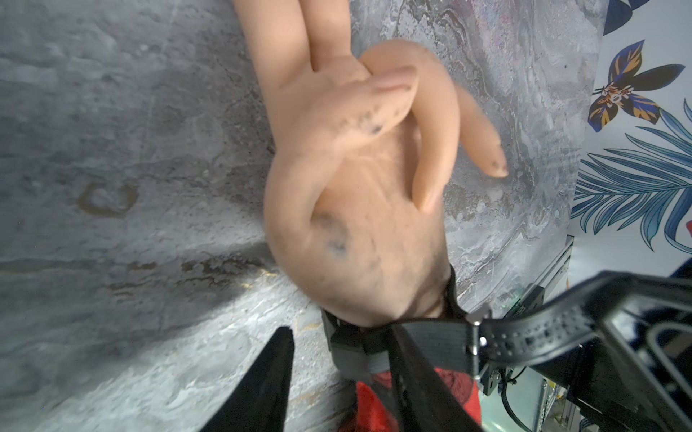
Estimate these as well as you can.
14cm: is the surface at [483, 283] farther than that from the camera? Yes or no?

yes

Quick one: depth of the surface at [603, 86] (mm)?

around 445mm

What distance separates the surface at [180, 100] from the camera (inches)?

around 3in

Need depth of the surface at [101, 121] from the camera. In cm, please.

around 7cm

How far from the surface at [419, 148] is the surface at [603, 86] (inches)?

around 24in

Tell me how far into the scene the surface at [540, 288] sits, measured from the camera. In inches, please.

around 16in

